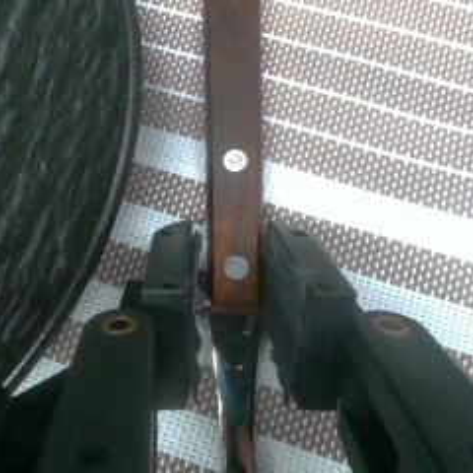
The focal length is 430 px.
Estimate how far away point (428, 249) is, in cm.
11.0
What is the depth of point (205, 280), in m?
0.095
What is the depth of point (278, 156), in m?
0.117
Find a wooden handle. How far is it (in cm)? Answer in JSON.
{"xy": [225, 34], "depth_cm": 9.8}
